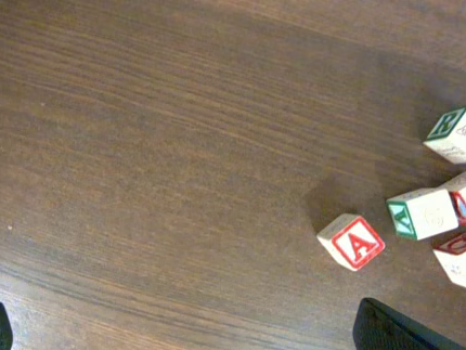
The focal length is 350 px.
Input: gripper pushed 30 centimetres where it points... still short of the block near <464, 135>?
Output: Nope
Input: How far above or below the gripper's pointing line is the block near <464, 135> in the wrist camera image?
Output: 0.1 centimetres up
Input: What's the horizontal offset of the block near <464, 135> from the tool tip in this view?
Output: 20.0 centimetres right
